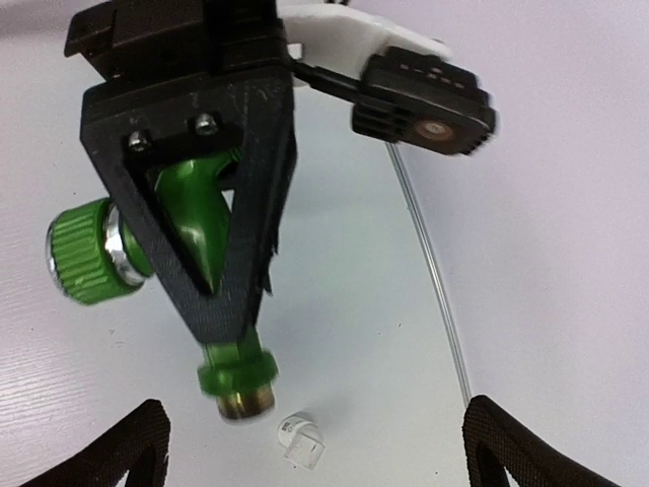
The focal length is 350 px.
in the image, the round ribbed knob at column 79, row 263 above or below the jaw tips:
above
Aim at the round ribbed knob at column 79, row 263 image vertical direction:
up
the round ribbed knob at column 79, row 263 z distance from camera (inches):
3.9
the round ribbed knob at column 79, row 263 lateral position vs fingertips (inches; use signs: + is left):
+3.2
